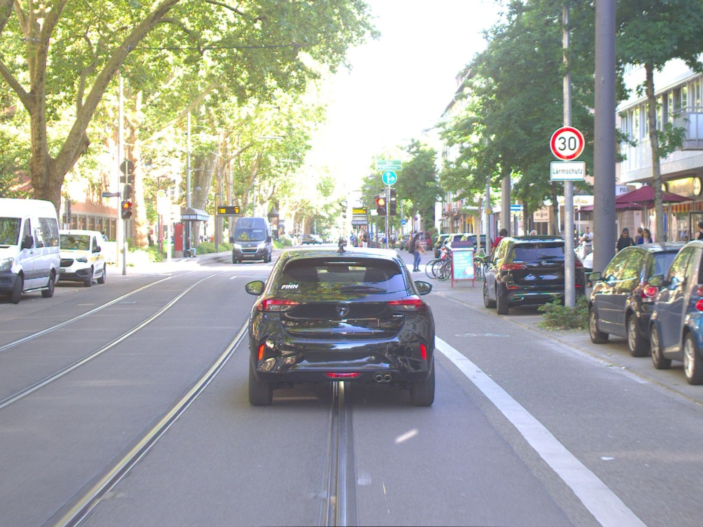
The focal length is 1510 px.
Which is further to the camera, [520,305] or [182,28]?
[182,28]

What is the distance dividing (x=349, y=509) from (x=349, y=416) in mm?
4694

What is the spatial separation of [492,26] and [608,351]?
36.4m

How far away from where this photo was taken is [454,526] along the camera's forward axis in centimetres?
812

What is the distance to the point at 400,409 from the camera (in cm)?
1338

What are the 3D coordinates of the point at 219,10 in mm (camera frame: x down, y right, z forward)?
(-9924, -5201, 59418)

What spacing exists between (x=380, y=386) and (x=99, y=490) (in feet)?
13.2

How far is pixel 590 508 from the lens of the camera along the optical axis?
8772 mm

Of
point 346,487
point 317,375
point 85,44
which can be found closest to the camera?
point 346,487

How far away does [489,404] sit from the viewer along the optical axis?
1408cm

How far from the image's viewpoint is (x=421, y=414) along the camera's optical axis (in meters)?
13.2

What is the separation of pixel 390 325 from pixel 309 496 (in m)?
4.02

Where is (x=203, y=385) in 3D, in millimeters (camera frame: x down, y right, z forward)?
(1265, -1543, 15684)

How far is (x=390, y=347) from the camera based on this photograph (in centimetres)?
1283

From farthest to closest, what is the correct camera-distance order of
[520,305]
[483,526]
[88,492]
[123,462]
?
[520,305] > [123,462] > [88,492] > [483,526]

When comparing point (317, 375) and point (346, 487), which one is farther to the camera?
point (317, 375)

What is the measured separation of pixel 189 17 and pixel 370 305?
45.9 metres

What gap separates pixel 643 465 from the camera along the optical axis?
412 inches

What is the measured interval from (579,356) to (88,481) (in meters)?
11.6

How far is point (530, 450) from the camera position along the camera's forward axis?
1113 centimetres

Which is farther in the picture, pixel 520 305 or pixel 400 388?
pixel 520 305

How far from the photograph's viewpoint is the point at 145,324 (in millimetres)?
26619

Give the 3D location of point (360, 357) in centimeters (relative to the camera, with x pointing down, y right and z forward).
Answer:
(80, 7, 1281)
